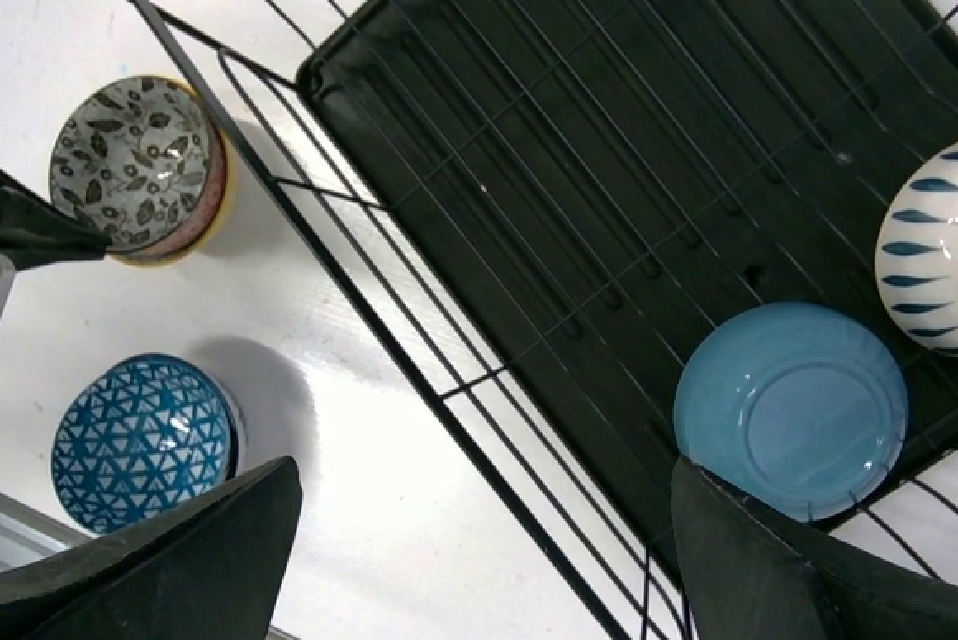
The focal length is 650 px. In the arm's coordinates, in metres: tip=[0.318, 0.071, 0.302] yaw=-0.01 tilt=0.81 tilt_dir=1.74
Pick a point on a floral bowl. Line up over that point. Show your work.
Floral bowl: pixel (141, 164)
Where the gripper would land: (580, 389)
Gap right in the picture ≈ -0.308 m
Gap up in the picture ≈ 0.153 m
Picture right, in the arm's axes = (cos(yaw), sin(yaw)) = (cos(-0.01), sin(-0.01)) = (1.000, -0.010)
Picture up, in the arm's axes = (-sin(yaw), cos(yaw)) = (0.010, 1.000)
Move = gap right · picture right + gap up · picture up = -0.308 · (1.000, -0.010) + 0.153 · (0.010, 1.000) = (-0.306, 0.156) m
Goal = tip + move = (0.318, 0.071) + (-0.306, 0.156) = (0.012, 0.227) m
Length of the move = √((-0.306)² + 0.156²) = 0.343 m
Lined up already (within 0.02 m)? 0.343 ≥ 0.02, so no
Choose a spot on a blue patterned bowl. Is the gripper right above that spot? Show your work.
Blue patterned bowl: pixel (146, 442)
Where the gripper would land: (580, 389)
Gap right in the picture ≈ -0.300 m
Gap up in the picture ≈ -0.041 m
Picture right, in the arm's axes = (cos(yaw), sin(yaw)) = (cos(-0.01), sin(-0.01)) = (1.000, -0.010)
Picture up, in the arm's axes = (-sin(yaw), cos(yaw)) = (0.010, 1.000)
Move = gap right · picture right + gap up · picture up = -0.300 · (1.000, -0.010) + (-0.041) · (0.010, 1.000) = (-0.300, -0.038) m
Goal = tip + move = (0.318, 0.071) + (-0.300, -0.038) = (0.018, 0.033) m
Length of the move = √((-0.300)² + (-0.038)²) = 0.302 m
Lined up (within 0.02 m)? 0.302 ≥ 0.02, so no
